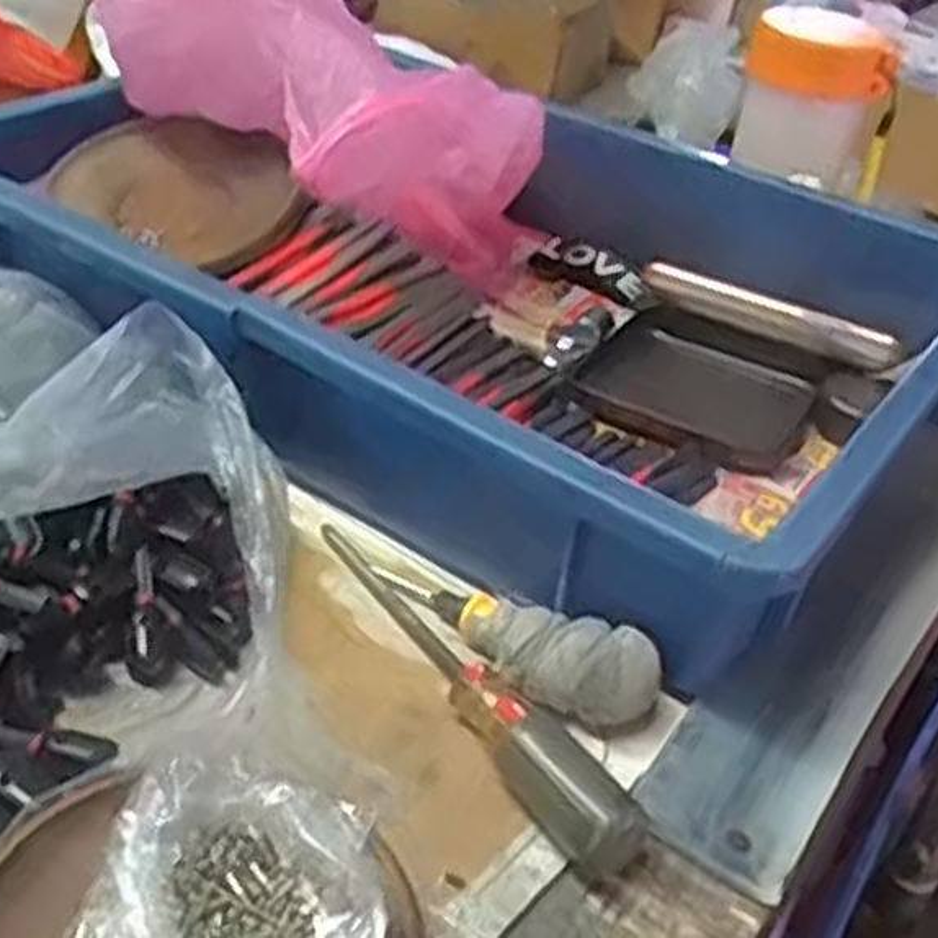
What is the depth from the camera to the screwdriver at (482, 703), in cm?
40.5
